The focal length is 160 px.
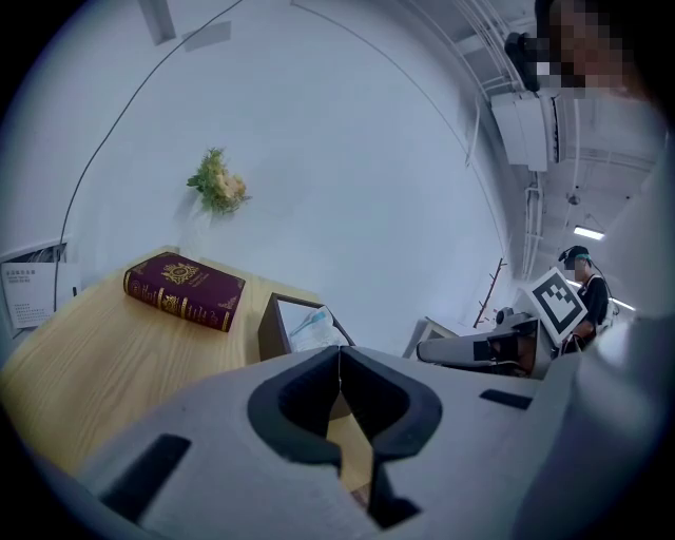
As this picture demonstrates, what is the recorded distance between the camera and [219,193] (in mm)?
351

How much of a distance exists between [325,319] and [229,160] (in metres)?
0.567

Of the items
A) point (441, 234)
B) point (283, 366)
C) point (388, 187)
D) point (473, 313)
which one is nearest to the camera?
point (283, 366)

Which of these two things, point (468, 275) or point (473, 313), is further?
point (473, 313)

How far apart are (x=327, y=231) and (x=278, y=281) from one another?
27.1 cm

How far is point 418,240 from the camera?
2.797ft

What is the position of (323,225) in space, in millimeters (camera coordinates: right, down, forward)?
(-58, -173, 605)

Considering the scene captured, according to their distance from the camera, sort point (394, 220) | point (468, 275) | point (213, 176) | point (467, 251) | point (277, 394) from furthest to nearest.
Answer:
1. point (468, 275)
2. point (467, 251)
3. point (394, 220)
4. point (213, 176)
5. point (277, 394)

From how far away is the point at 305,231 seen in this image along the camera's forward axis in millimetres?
584

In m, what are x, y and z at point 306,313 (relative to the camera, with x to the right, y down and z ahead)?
(-0.065, 0.092, 0.319)

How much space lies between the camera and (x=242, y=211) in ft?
1.542

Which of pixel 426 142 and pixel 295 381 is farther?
pixel 426 142

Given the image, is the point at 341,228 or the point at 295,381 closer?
the point at 295,381

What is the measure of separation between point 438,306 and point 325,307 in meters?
1.208

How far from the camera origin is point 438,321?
1.094m

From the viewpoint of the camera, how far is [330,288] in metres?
0.694

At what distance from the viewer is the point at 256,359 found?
230 millimetres

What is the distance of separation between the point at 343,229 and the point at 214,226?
0.476 metres

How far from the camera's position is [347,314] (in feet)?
2.542

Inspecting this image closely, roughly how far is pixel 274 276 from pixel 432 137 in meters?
1.173

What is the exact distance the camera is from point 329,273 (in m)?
0.673

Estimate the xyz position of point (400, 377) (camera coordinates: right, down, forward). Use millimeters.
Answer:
(28, 48, 61)

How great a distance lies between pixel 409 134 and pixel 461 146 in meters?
0.644
